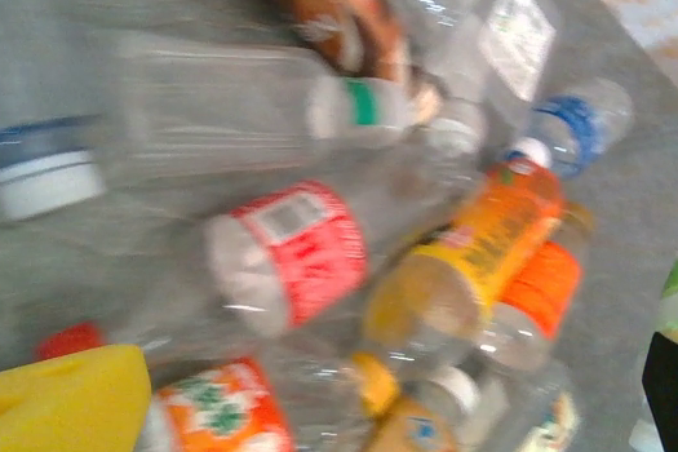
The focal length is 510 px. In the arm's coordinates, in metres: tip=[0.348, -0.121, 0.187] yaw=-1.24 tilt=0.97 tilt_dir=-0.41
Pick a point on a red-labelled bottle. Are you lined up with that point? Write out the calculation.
Red-labelled bottle: at (292, 252)
Going straight down, the gripper lands at: (115, 313)
Offset right in the picture ≈ 0.050 m
Offset up in the picture ≈ 0.025 m
Picture right, in the arm's axes = (cos(yaw), sin(yaw)) = (cos(-1.24), sin(-1.24)) = (0.325, -0.946)
Picture up, in the arm's axes = (-sin(yaw), cos(yaw)) = (0.946, 0.325)
Move = offset right · picture right + offset up · picture up = 0.050 · (0.325, -0.946) + 0.025 · (0.946, 0.325) = (0.040, -0.039) m
Target = tip + move = (0.348, -0.121) + (0.040, -0.039) = (0.388, -0.160) m
Length of the move = √(0.040² + (-0.039)²) = 0.056 m
Lined up (within 0.02 m)? 0.056 ≥ 0.02, so no
